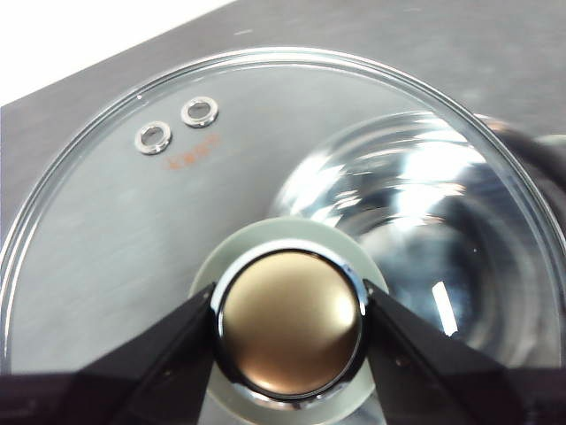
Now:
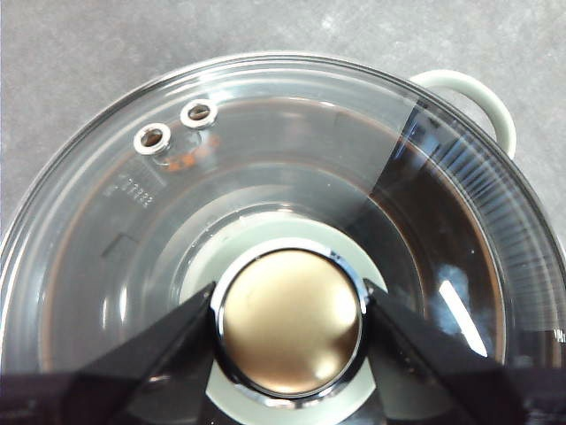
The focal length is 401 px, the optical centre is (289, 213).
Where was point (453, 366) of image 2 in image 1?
on the gripper
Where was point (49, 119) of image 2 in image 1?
[260, 142]
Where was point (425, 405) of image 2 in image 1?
on the gripper
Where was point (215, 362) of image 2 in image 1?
on the gripper
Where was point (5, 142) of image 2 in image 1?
[229, 154]
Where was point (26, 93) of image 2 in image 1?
[248, 124]
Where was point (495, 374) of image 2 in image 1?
on the gripper
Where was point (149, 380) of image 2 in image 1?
on the gripper
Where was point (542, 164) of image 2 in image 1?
out of view
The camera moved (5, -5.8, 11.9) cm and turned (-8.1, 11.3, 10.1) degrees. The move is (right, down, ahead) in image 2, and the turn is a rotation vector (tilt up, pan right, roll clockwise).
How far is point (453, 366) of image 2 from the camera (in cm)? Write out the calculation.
Match in image 1: it moves with the camera, so can't triangulate
Estimated depth: about 6.8 cm
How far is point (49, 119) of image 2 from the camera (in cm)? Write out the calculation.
Match in image 1: (260, 142)
Lens distortion: small
Without the rotation = (260, 142) rotated by (8.1, -11.3, -10.1) degrees = (158, 92)
Shift in x = 158 - 49 = 109 px
Pixels from centre = 158 - 289 = -131 px
Depth = (focal length * move right - pixels from centre * move ahead) / shift = (401 * 5 - (-131) * 11.9) / 109 = (2005 - (-1558.9)) / 109 = 3563.9 / 109 = 32.7 cm
